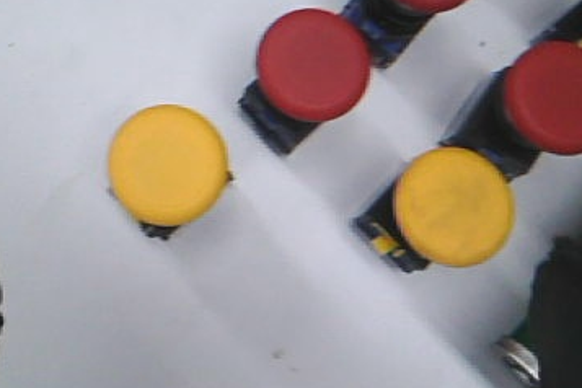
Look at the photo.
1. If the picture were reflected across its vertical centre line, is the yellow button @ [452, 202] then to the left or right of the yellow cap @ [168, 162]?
Left
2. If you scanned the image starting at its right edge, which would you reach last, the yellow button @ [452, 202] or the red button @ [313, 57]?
The red button
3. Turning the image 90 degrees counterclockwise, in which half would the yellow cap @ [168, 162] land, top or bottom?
Bottom
